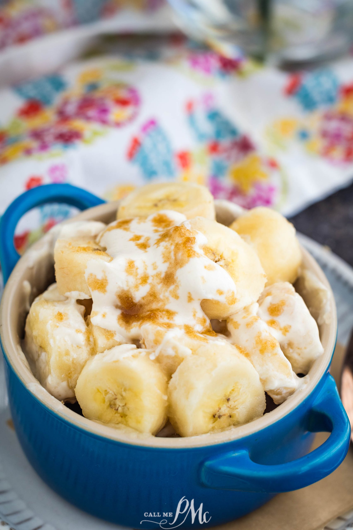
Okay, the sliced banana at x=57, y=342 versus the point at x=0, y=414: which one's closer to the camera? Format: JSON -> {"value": "sliced banana at x=57, y=342"}
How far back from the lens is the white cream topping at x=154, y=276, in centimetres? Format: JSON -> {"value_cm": 25.8}
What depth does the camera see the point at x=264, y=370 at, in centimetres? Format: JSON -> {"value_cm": 25.0}
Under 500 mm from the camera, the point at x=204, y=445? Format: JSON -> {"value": true}
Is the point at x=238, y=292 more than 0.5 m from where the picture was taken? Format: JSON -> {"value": false}
